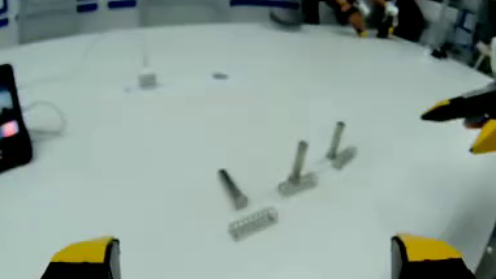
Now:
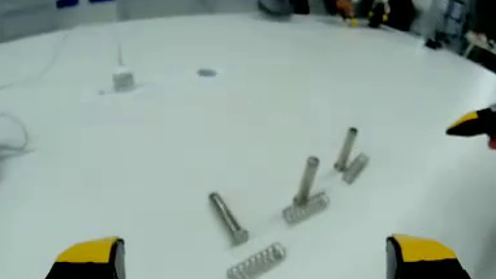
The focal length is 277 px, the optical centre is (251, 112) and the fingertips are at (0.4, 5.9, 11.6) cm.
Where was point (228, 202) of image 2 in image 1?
[233, 176]
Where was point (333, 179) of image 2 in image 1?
[324, 164]
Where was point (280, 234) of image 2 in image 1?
[275, 202]
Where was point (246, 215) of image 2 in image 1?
[247, 186]
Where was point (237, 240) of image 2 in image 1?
[239, 205]
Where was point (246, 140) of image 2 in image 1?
[252, 130]
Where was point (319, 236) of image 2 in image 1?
[310, 207]
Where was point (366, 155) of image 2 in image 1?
[354, 147]
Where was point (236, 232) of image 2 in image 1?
[238, 199]
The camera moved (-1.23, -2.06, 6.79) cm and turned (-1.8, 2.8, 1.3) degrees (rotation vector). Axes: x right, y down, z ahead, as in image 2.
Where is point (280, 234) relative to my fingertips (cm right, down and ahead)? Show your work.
Match in image 1: (275, 202)
Lens distortion: too large to triangulate
Depth ≈ 23.9 cm
Right of the camera ≈ 2.7 cm
Down from the camera ≈ 11.3 cm
From the fingertips = (right, down, depth) - fingertips = (2.7, 11.3, 23.9) - (0.4, 5.9, 11.6) = (2.3, 5.4, 12.3) cm
Between the fingers? no
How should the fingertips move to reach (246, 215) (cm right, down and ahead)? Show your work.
Match in image 1: (247, 186)
Lens distortion: too large to triangulate
Depth ≈ 25.4 cm
Right of the camera ≈ -0.5 cm
Down from the camera ≈ 10.0 cm
From the fingertips = (right, down, depth) - fingertips = (-0.5, 10.0, 25.4) - (0.4, 5.9, 11.6) = (-0.9, 4.1, 13.8) cm
Between the fingers? no
